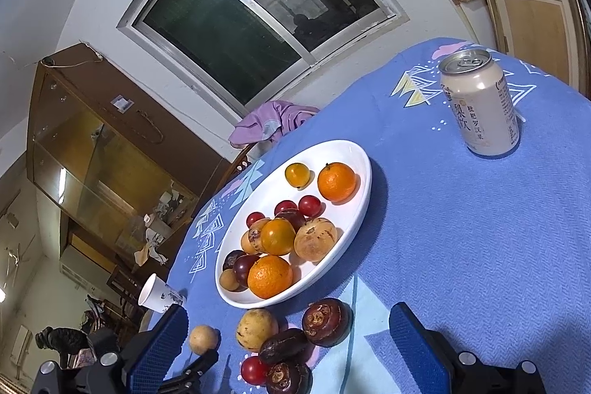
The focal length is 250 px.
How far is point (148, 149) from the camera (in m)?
1.123
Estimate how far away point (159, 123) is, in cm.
123.4
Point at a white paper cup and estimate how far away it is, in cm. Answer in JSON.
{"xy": [156, 296], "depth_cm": 42.7}
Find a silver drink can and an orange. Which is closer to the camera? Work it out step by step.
Silver drink can: at (474, 85), depth ≈ 13.2 cm
Orange: at (271, 274), depth ≈ 24.5 cm
Comparison: 13.2 < 24.5
Closer to the camera: silver drink can
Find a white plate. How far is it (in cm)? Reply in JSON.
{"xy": [273, 190], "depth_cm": 42.1}
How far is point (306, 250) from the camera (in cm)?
23.9
